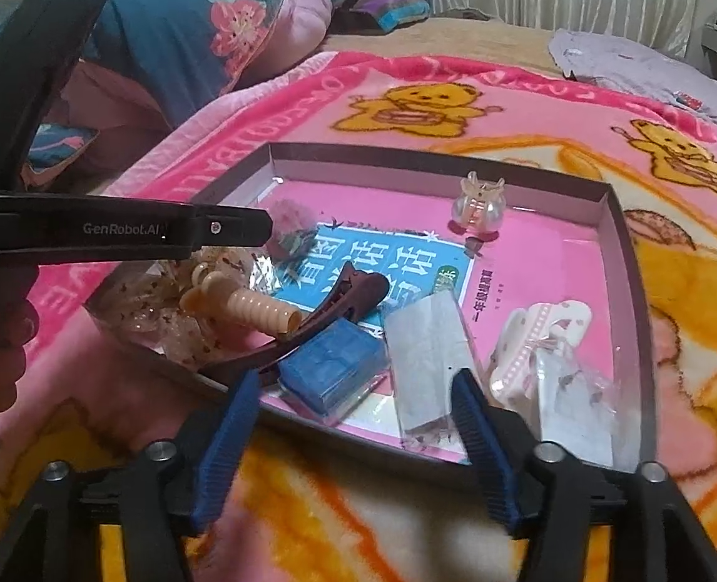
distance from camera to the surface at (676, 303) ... 20 cm
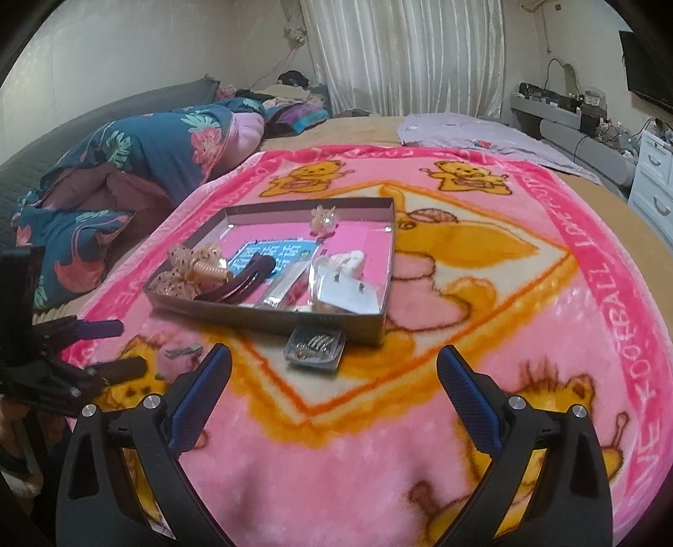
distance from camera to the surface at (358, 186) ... 50 cm
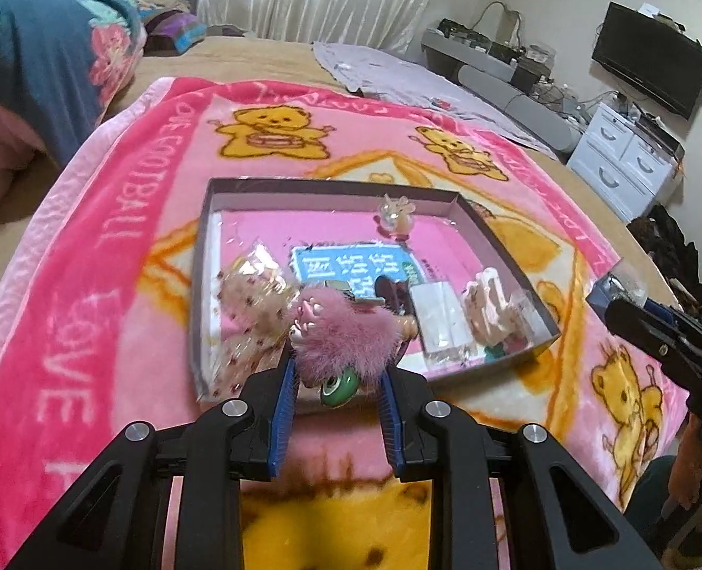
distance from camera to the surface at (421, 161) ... 52 cm
